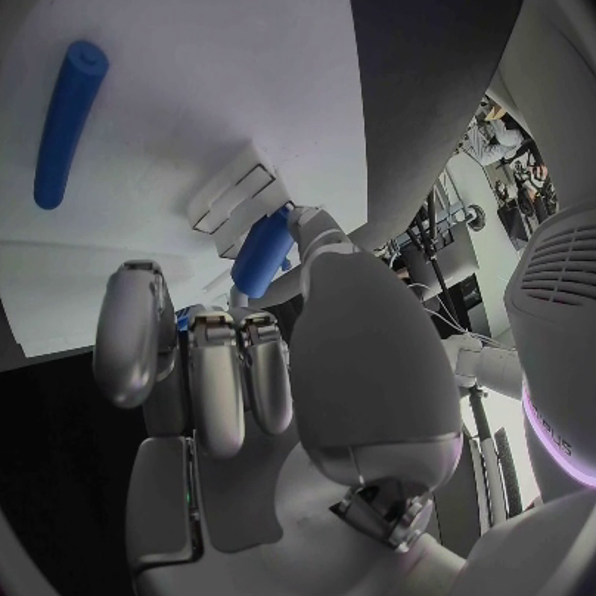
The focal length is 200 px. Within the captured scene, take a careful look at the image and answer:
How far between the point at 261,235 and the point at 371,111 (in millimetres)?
102

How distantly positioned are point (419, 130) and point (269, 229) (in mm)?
164

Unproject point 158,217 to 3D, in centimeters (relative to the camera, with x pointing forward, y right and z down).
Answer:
(10.0, -8.7, -3.9)

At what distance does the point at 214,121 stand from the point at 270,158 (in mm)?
44

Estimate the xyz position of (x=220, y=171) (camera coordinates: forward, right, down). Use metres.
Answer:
(0.098, -0.044, -0.057)

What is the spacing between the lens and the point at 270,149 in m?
0.102

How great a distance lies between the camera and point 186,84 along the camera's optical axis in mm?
49

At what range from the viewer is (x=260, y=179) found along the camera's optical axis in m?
0.100

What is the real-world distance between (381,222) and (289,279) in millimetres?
230

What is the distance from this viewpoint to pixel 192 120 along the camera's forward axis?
64 mm

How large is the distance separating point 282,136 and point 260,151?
15 millimetres

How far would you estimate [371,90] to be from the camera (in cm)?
8.8

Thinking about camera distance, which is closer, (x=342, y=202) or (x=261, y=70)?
(x=261, y=70)

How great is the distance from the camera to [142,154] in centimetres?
6.2

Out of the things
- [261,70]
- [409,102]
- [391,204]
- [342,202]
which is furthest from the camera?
[391,204]

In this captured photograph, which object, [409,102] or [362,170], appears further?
[362,170]

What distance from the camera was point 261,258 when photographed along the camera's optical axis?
13.2 cm

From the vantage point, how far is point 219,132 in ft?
0.249

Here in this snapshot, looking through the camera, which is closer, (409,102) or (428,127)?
(409,102)

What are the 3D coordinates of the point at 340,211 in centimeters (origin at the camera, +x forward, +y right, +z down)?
(22.6, 5.1, -8.3)

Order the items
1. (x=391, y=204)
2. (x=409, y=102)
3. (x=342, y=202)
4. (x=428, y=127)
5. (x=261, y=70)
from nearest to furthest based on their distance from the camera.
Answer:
(x=261, y=70), (x=409, y=102), (x=428, y=127), (x=342, y=202), (x=391, y=204)

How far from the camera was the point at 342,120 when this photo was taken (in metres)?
0.101

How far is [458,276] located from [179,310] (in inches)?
65.90
